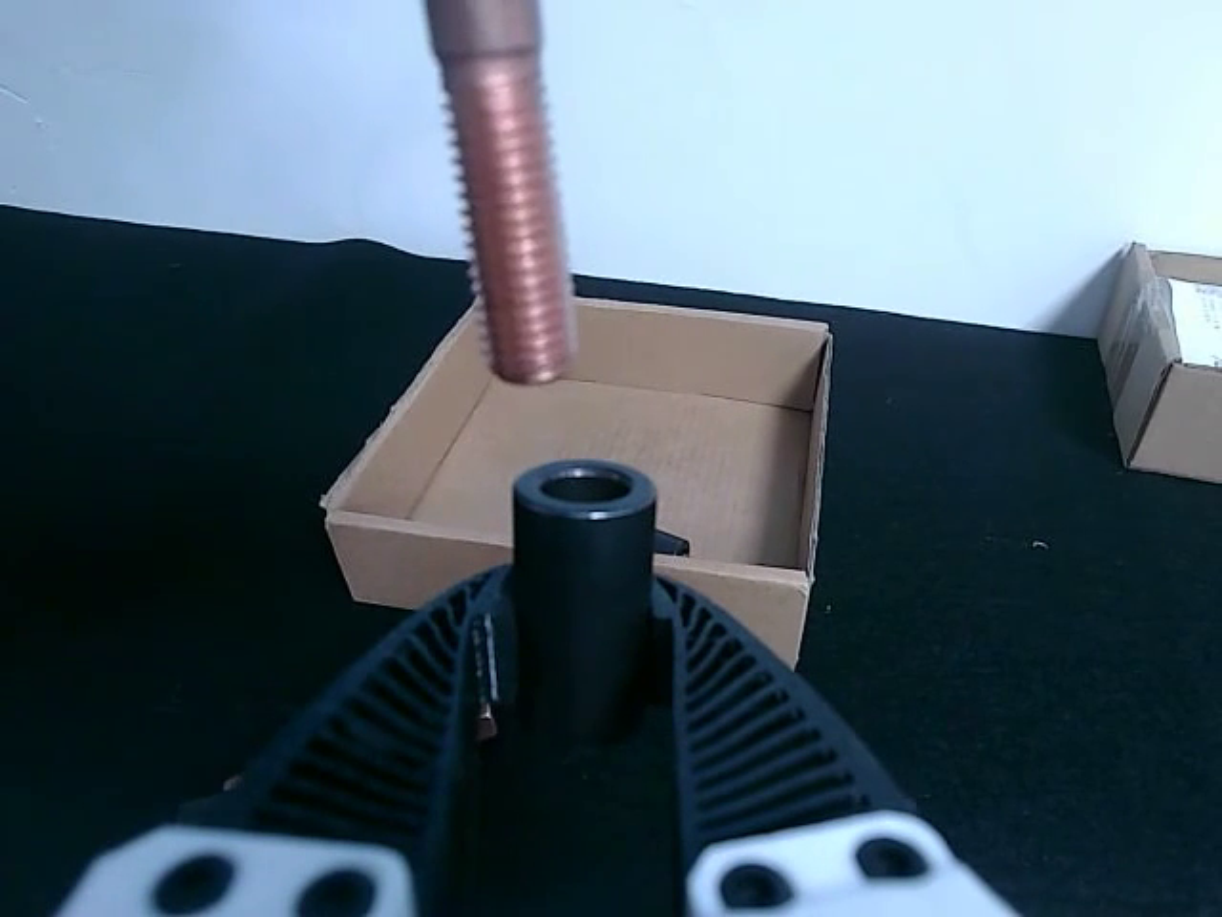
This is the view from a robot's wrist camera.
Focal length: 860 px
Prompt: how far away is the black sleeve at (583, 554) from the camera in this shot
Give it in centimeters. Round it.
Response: 11

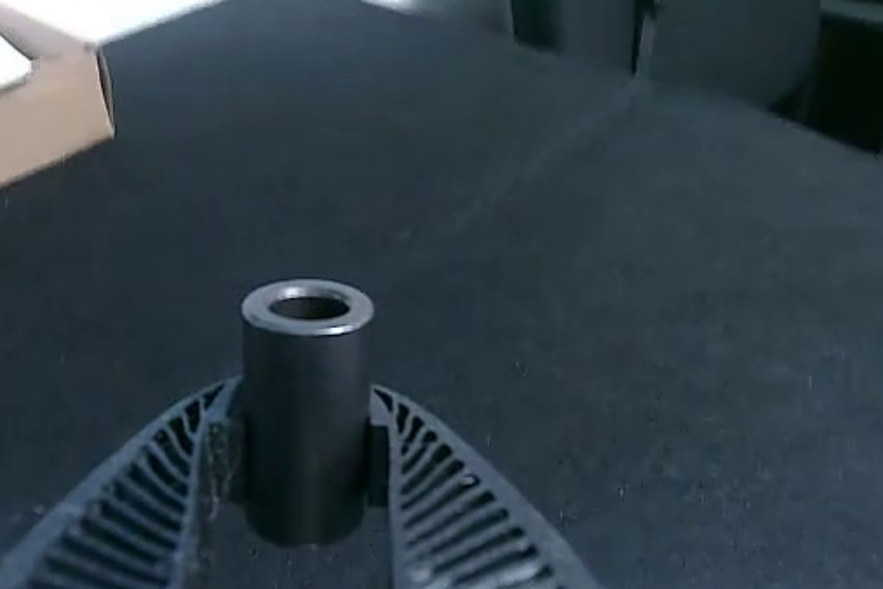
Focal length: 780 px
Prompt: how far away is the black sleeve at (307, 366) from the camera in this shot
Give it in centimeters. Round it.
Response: 11

